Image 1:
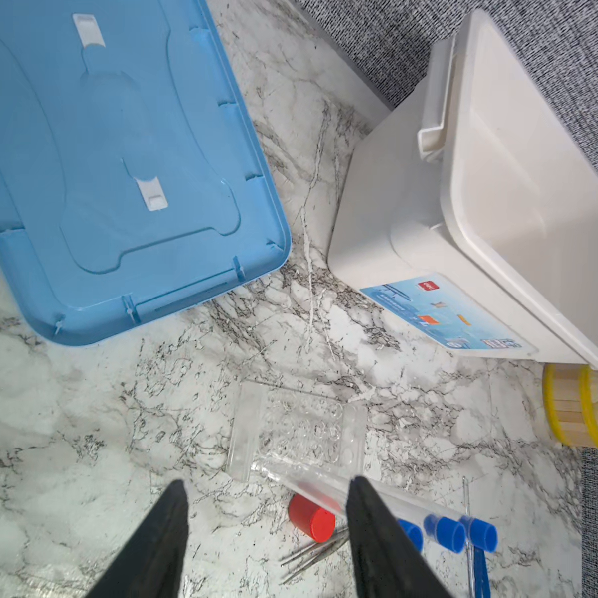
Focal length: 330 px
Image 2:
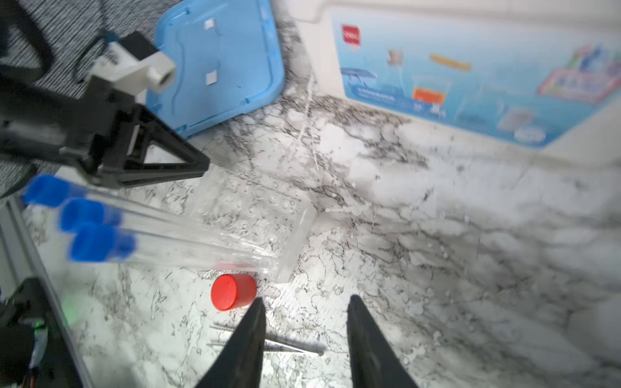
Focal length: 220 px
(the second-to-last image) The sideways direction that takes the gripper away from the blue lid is right.
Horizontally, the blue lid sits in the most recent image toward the left.
